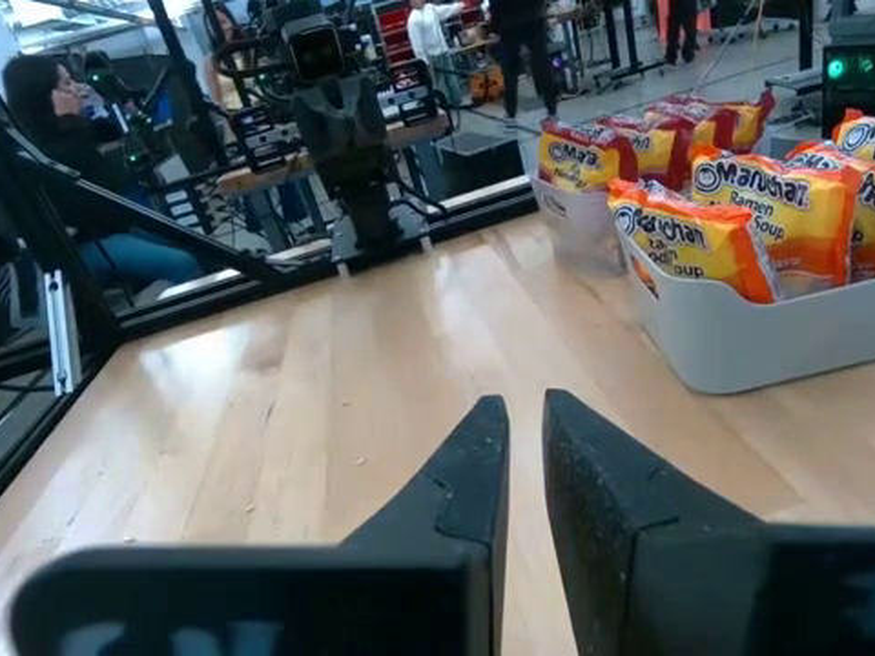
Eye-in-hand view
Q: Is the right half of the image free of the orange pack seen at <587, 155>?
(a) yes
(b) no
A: b
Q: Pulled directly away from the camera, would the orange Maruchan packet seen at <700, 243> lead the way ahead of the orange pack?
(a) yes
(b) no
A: b
